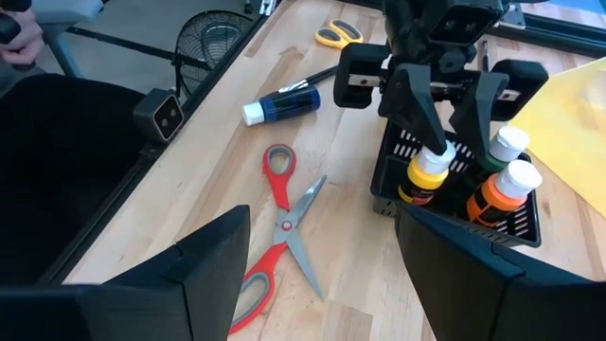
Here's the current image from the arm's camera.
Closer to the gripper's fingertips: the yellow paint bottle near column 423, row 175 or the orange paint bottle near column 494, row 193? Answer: yellow paint bottle
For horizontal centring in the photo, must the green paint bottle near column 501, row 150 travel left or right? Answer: left
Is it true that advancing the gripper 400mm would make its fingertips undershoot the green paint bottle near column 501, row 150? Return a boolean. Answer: False
